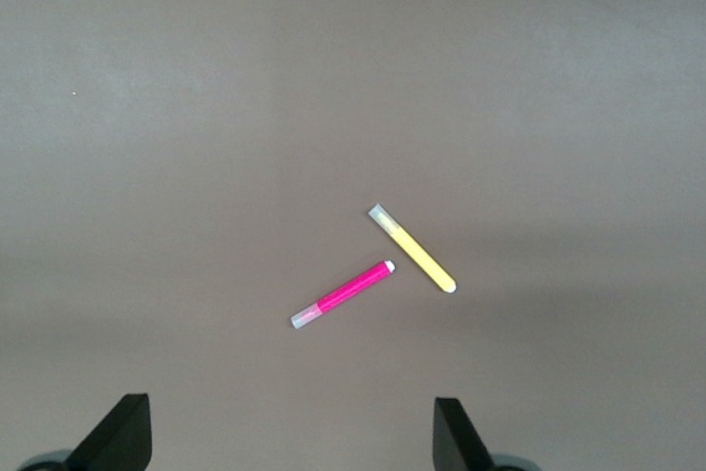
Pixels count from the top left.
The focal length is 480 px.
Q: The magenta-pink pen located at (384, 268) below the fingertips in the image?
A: No.
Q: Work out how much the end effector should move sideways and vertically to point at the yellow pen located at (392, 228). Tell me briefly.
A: Approximately 8.7 centimeters to the right and 2.2 centimeters up.
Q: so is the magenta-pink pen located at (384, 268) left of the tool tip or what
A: no
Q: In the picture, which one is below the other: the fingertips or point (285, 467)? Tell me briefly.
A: In the picture, point (285, 467) is below the fingertips.
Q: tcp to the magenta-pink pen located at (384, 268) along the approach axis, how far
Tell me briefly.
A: Still 38.4 centimeters.
